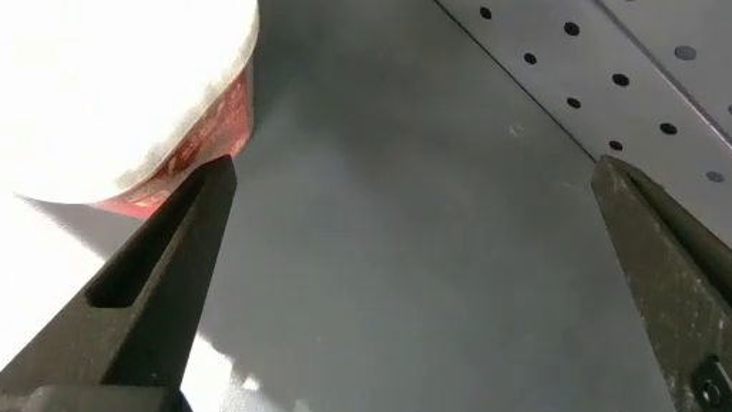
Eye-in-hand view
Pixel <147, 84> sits 0.094 m from the camera.
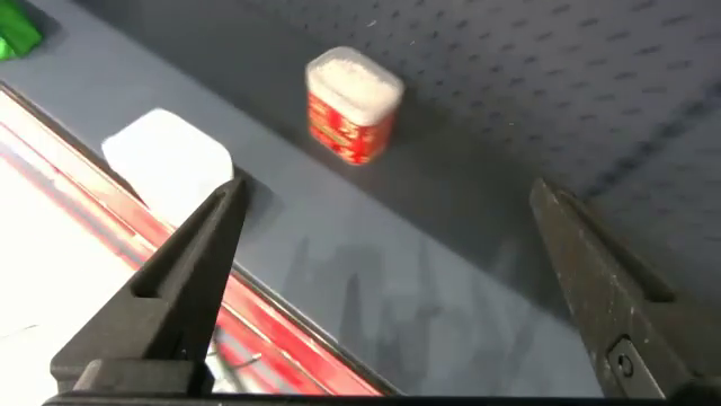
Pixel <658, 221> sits 0.348 m from the camera.
